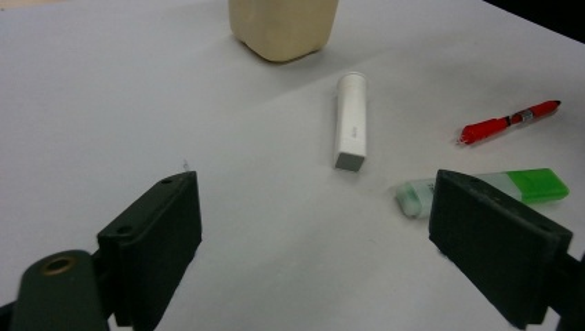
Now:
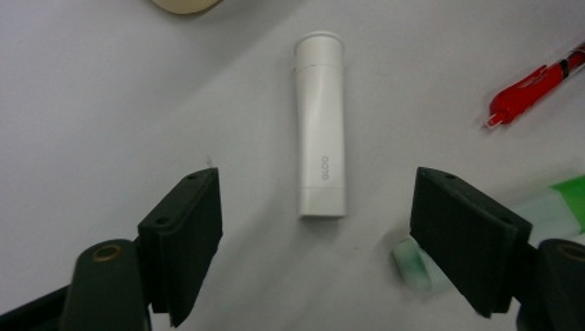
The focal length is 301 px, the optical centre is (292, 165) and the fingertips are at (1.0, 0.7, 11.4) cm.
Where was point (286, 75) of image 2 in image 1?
[330, 99]
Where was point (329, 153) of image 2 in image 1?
[357, 126]
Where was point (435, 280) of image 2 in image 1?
[424, 205]
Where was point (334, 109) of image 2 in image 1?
[361, 108]
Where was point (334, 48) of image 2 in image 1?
[362, 82]
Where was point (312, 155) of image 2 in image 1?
[346, 125]
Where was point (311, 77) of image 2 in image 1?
[348, 91]
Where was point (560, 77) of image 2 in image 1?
[505, 125]
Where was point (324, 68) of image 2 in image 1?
[357, 88]
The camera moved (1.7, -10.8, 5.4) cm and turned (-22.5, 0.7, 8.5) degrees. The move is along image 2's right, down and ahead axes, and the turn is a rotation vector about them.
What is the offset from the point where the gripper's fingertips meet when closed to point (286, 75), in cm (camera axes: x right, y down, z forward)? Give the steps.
Same point in image 1: (330, 99)
Lens distortion: small
Without the rotation = (330, 99) rotated by (22.5, -0.7, -8.5) degrees = (311, -50)
Parallax in y = -50 - 75 = -125 px
Pixels from centre = -50 - 165 = -215 px
Depth = (focal length * move down - pixels from centre * move ahead) / parallax = (301 * (-10.8) - (-215) * 5.4) / (-125) = (-3250.8 - (-1161)) / (-125) = -2089.8 / (-125) = 16.7 cm
Right of the camera = (x - centre x) * depth / focal length = (286 - 292) * 16.7 / 301 = -0.3 cm
Down from the camera = (y - centre y) * depth / focal length = (75 - 165) * 16.7 / 301 = -5.0 cm
Offset = (right, down, depth) - fingertips = (-0.3, -5.0, 16.7) - (1.0, 0.7, 11.4) = (-1.3, -5.7, 5.3) cm
Would the fingertips close on that exact spot? no
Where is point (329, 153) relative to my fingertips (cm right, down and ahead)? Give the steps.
Same point in image 1: (357, 126)
Lens distortion: small
Without the rotation = (357, 126) rotated by (22.5, -0.7, -8.5) degrees = (345, -18)
Parallax in y = -18 - 153 = -171 px
Pixels from centre = -18 - 165 = -183 px
Depth = (focal length * move down - pixels from centre * move ahead) / parallax = (301 * (-10.8) - (-183) * 5.4) / (-171) = (-3250.8 - (-988.2)) / (-171) = -2262.6 / (-171) = 13.2 cm
Right of the camera = (x - centre x) * depth / focal length = (329 - 292) * 13.2 / 301 = 1.6 cm
Down from the camera = (y - centre y) * depth / focal length = (153 - 165) * 13.2 / 301 = -0.5 cm
Offset = (right, down, depth) - fingertips = (1.6, -0.5, 13.2) - (1.0, 0.7, 11.4) = (0.6, -1.2, 1.8) cm
Would the fingertips close on that exact spot? no
